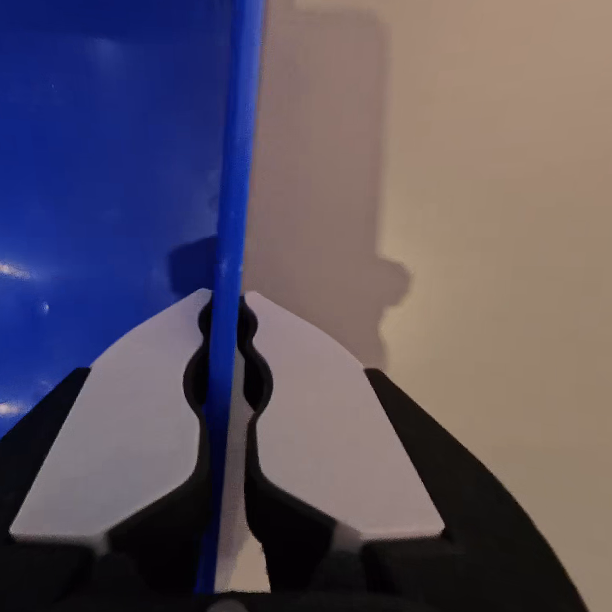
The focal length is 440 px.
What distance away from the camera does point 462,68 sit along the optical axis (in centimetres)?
17.1

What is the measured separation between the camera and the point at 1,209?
176 mm

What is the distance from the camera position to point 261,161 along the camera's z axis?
17.8 cm

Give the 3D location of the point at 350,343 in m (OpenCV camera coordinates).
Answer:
(0.017, 0.016, 0.194)

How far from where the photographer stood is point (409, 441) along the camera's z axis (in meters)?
0.083

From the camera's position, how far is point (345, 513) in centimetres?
6.8

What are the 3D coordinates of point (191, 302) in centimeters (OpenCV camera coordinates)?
(-3.2, -0.1, 11.7)

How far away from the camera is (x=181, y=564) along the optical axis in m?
0.107

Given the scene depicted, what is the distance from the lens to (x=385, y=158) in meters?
0.178

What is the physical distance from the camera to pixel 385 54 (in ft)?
0.558

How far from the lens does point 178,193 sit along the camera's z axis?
0.175 m
